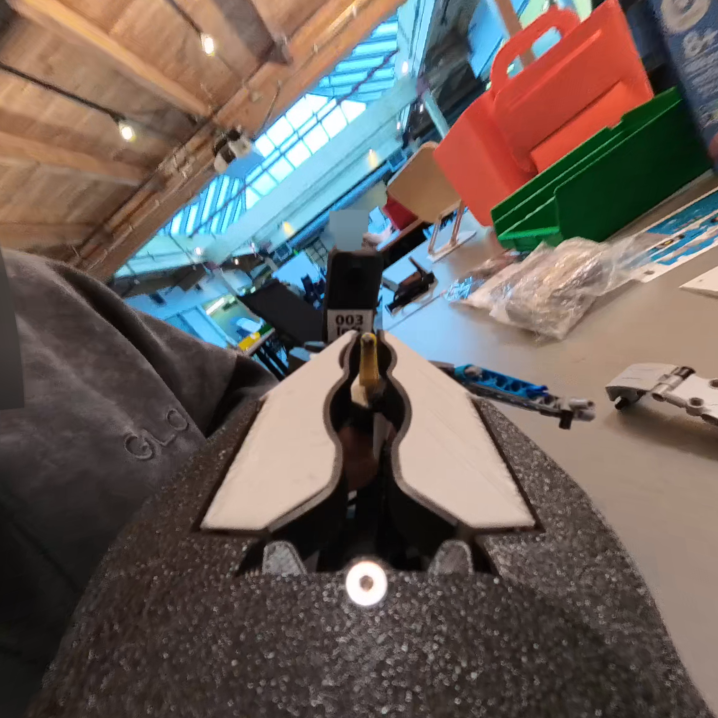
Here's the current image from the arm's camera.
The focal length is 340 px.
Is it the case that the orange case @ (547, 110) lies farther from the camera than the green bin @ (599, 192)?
Yes.
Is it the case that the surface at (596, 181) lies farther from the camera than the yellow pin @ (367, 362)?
Yes.
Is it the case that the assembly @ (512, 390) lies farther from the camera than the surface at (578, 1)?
No.
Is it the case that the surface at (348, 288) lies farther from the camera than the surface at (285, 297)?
No.
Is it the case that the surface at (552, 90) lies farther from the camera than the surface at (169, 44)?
No.
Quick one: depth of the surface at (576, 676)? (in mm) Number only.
40
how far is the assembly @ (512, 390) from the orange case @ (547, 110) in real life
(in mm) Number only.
707
